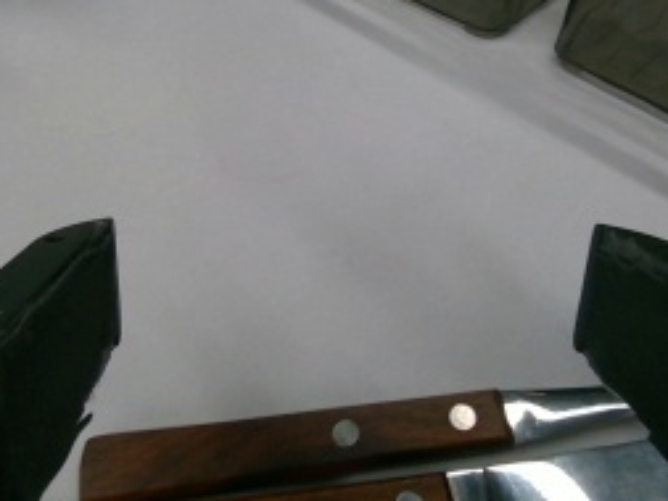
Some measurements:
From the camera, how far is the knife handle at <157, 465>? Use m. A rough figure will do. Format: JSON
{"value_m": 0.13}
